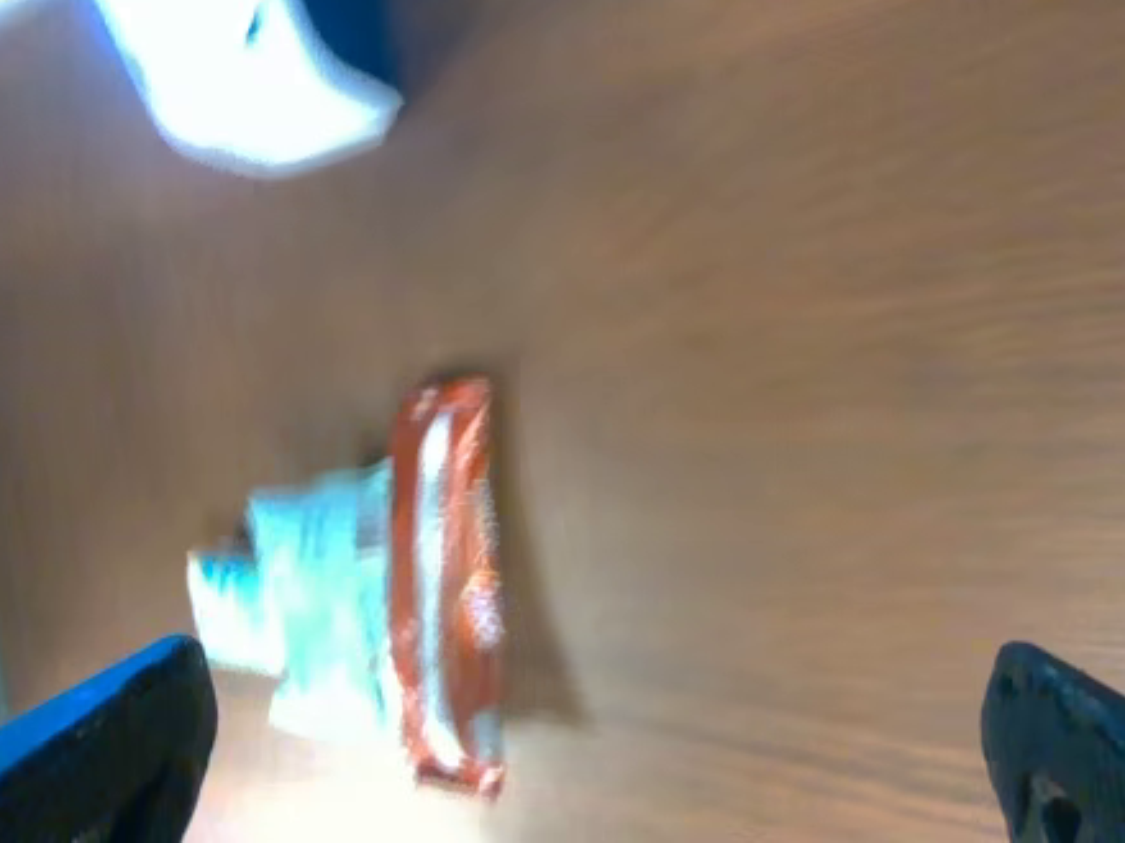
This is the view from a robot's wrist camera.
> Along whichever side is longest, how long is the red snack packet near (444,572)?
0.19 meters end to end.
